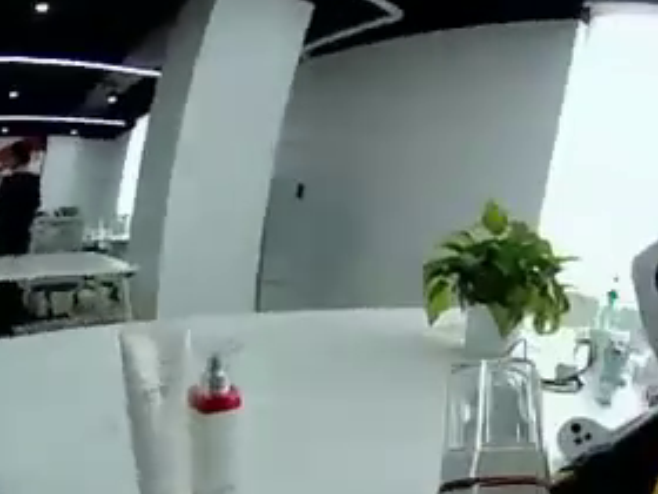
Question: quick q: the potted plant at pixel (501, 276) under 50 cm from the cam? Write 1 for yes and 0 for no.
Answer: 0

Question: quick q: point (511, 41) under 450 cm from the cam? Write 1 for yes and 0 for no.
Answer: 1

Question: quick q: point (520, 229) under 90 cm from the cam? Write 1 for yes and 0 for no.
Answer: 0

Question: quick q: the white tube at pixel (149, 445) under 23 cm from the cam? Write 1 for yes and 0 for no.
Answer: 0

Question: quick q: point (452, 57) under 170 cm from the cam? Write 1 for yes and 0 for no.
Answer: 0

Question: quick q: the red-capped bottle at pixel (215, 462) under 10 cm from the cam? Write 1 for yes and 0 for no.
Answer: 0

